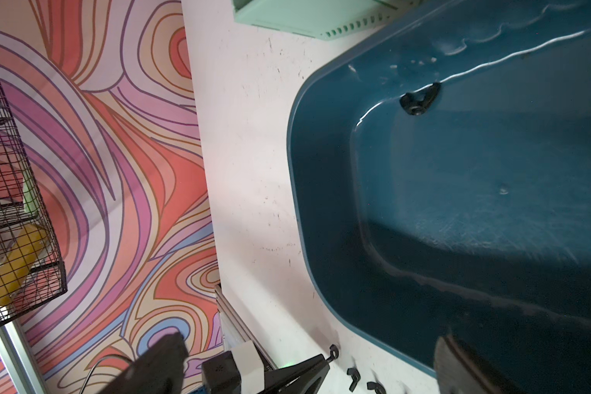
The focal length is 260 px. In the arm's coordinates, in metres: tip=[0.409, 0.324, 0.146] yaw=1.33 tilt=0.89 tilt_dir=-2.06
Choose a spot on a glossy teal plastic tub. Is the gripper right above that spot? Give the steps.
Glossy teal plastic tub: at (499, 219)
Spot straight below the gripper: (464, 249)
Gap right in the image ≈ 0.016 m
Gap up in the image ≈ 0.023 m
Image right, in the arm's axes = (cos(yaw), sin(yaw)) = (cos(1.33), sin(1.33)) = (0.238, 0.971)
Image up, in the arm's axes = (-sin(yaw), cos(yaw)) = (-0.971, 0.238)
Move = gap right × image right + gap up × image up = 0.016 × (0.238, 0.971) + 0.023 × (-0.971, 0.238) = (-0.019, 0.021) m
Goal = tip + move = (0.409, 0.324) + (-0.019, 0.021) = (0.390, 0.345) m
Length of the move = √((-0.019)² + 0.021²) = 0.028 m
Lined up (within 0.02 m)? 0.028 ≥ 0.02, so no
